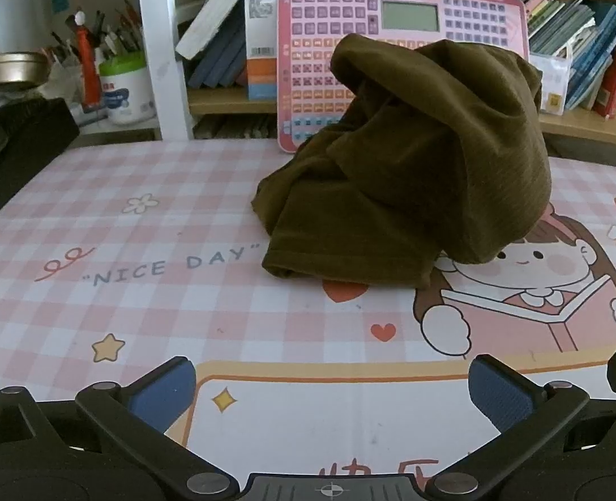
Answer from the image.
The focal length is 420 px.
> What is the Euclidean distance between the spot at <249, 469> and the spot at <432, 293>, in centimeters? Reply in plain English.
Straight-line distance, the spot at <249, 469> to the spot at <432, 293>: 18 centimeters.
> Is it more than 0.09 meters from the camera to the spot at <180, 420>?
yes
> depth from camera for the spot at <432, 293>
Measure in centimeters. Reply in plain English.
The depth of the spot at <432, 293> is 30 centimeters.
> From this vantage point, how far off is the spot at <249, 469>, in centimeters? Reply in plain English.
Measured from the camera, the spot at <249, 469> is 20 centimeters away.
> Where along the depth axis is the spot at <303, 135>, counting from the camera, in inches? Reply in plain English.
Looking through the camera, the spot at <303, 135> is about 19 inches away.
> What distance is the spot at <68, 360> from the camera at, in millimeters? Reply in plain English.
In this image, the depth of the spot at <68, 360> is roughly 257 millimeters.
